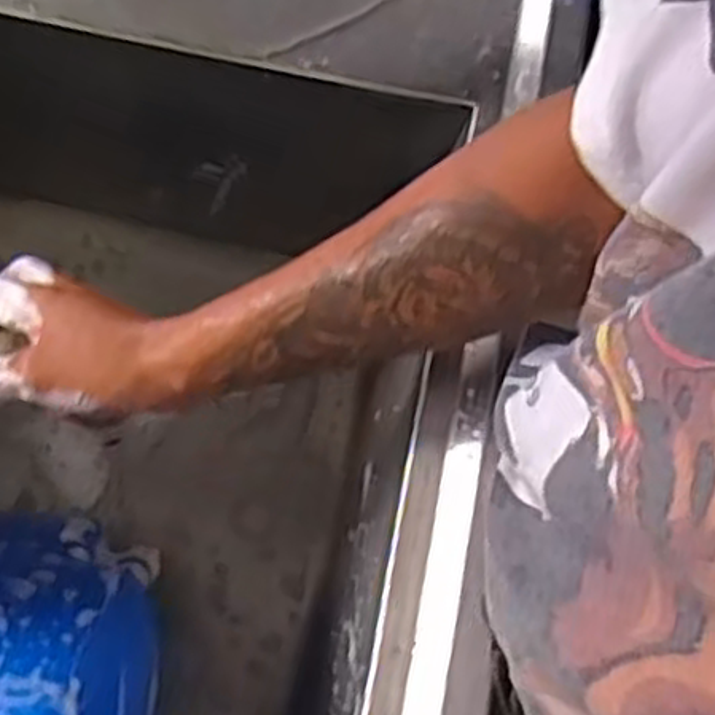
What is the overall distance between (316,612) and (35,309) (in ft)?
1.64

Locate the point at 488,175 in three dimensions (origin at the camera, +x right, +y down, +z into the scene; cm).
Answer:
(5.3, -7.5, 43.2)

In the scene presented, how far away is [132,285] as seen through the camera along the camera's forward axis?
0.91 m

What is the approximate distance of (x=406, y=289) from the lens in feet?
1.48

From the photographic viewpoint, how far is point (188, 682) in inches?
34.97

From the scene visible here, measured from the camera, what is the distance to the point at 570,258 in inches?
16.98

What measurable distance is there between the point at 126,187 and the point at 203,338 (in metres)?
0.43

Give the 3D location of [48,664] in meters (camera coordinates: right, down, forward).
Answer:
(-0.165, 0.160, 0.568)

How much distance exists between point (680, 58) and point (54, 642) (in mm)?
454

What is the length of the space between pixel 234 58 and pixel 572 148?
0.794 ft

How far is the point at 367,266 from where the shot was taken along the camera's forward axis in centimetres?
45.6

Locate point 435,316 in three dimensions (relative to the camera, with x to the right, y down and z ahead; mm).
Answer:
(32, -19, 458)

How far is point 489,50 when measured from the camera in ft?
1.93

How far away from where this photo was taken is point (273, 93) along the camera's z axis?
0.60 metres

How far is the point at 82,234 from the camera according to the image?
0.94m

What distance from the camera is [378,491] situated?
67.2cm

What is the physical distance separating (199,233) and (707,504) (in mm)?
690
